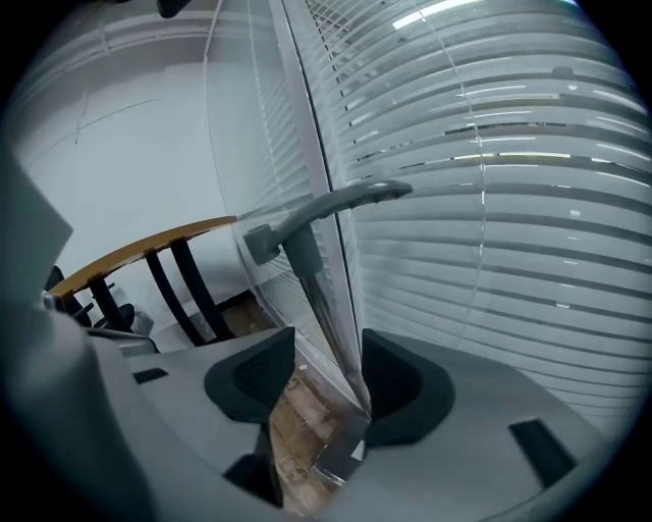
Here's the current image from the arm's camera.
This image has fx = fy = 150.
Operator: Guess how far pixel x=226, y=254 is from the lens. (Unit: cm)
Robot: around 100.9 centimetres
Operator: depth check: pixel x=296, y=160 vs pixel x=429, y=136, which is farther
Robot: pixel x=296, y=160
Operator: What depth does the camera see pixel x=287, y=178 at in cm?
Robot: around 25.2 centimetres
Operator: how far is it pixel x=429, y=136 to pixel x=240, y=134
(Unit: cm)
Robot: around 48.6 centimetres
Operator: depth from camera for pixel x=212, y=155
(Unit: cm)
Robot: around 71.6 centimetres
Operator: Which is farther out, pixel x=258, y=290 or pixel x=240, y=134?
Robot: pixel x=258, y=290
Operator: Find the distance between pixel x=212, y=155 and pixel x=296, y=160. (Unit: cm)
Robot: around 96.4 centimetres
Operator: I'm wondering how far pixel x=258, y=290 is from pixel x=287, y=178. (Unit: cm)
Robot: around 99.3 centimetres
